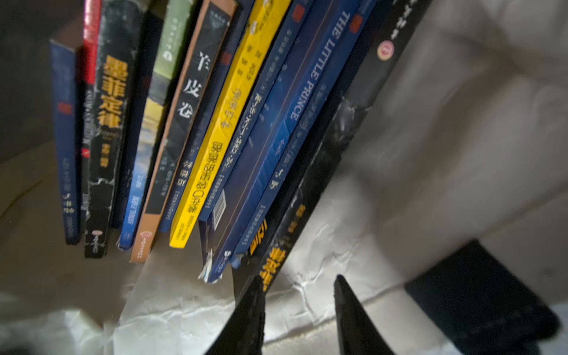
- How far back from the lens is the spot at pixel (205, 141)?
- 0.125 m
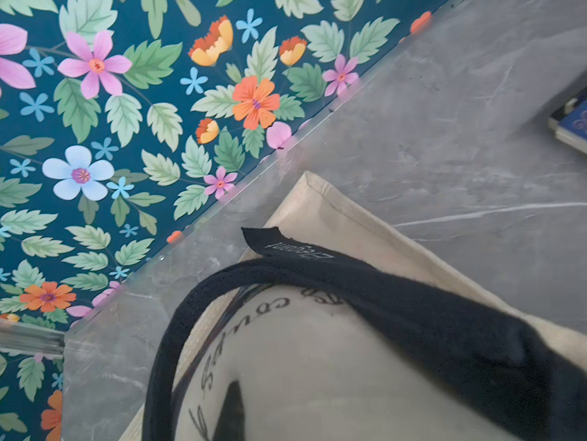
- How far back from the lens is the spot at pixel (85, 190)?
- 0.427 m
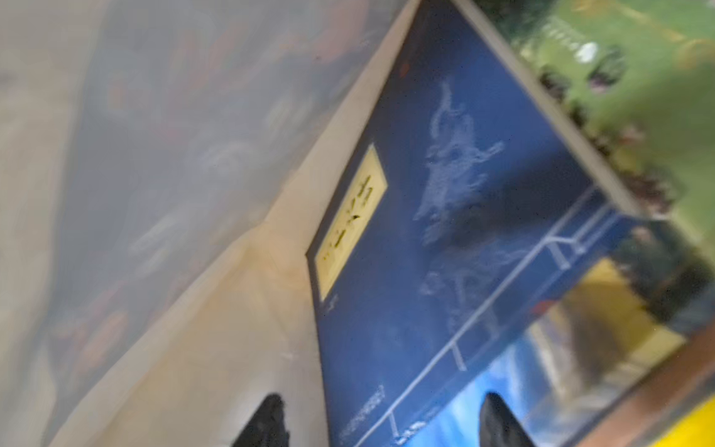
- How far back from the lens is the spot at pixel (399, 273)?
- 0.177 m
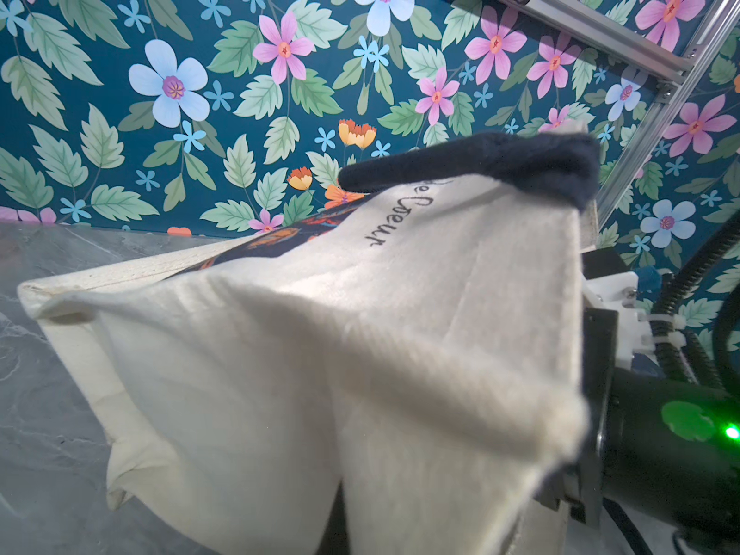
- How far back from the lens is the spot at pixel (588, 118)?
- 0.571 m
